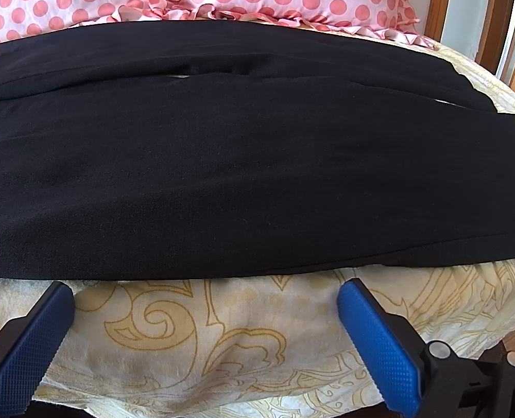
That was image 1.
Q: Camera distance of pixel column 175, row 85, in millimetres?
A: around 217 mm
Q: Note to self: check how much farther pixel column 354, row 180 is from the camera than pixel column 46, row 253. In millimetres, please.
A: around 50 mm
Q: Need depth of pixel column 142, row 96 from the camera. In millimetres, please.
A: around 202 mm
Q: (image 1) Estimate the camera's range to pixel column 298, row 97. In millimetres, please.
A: around 211 mm
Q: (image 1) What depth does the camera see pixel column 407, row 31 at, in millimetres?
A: around 495 mm
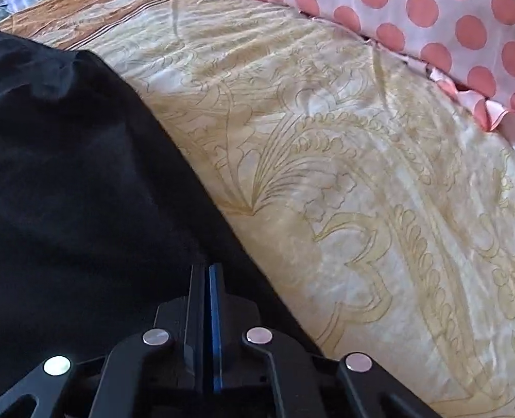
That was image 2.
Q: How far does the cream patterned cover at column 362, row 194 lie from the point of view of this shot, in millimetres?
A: around 161 mm
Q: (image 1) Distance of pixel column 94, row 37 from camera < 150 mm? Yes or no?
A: no
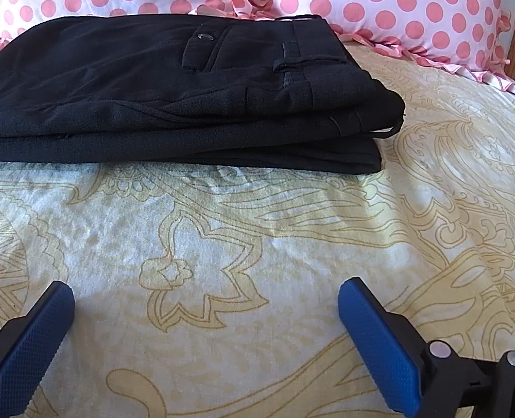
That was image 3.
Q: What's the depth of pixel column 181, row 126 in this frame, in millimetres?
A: around 141 mm
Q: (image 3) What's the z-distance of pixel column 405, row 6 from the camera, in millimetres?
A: around 319 mm
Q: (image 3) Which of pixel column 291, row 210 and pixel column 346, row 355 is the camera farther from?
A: pixel column 291, row 210
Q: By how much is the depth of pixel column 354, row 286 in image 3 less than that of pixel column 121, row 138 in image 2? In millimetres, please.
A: 31 mm
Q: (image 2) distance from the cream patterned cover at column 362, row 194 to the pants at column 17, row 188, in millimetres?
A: around 180 mm
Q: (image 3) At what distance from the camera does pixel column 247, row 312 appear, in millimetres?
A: around 112 mm
